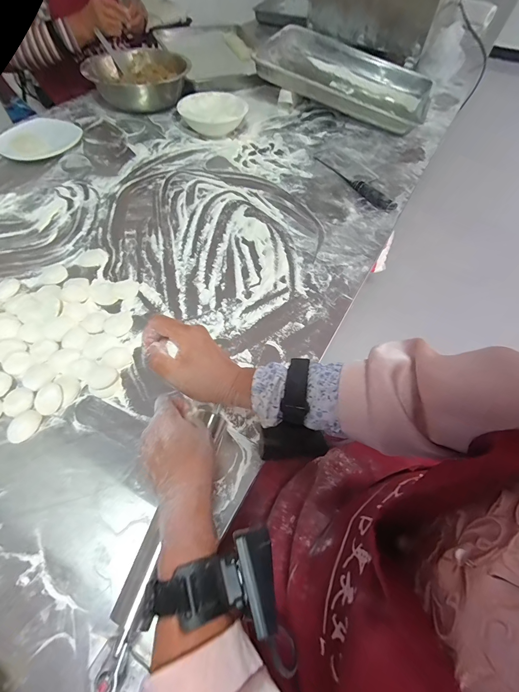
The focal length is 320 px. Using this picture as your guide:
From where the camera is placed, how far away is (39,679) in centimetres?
28.0

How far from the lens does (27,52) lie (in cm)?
98.4

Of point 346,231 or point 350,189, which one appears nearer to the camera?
point 346,231

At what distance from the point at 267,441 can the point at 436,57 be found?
152.5 cm

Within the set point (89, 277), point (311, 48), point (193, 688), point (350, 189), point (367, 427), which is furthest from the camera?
point (311, 48)

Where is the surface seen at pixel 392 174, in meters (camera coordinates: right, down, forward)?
(0.324, -0.417, 0.767)

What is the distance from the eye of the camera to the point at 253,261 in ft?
1.894

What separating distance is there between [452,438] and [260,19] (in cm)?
206.1

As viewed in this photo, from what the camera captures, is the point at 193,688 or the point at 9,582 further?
the point at 9,582

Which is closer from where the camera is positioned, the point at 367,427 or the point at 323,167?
the point at 367,427

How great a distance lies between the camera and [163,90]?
875 mm

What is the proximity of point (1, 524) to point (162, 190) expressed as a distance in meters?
0.643

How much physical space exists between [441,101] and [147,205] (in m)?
1.060

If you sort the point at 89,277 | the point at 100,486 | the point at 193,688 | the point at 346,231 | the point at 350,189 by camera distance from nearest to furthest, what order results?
the point at 193,688, the point at 100,486, the point at 89,277, the point at 346,231, the point at 350,189

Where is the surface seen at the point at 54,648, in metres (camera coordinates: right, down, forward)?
(-0.188, 0.277, 0.289)

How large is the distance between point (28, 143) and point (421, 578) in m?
1.123

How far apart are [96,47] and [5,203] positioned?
32.49 inches

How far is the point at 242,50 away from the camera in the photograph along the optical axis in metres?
1.211

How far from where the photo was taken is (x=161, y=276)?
551mm

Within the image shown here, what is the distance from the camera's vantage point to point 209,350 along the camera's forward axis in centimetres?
32.6

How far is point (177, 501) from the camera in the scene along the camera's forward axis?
0.251 metres

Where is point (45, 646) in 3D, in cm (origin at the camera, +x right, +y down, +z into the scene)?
(-19.6, 27.5, 28.9)

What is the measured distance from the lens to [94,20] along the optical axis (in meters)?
0.928
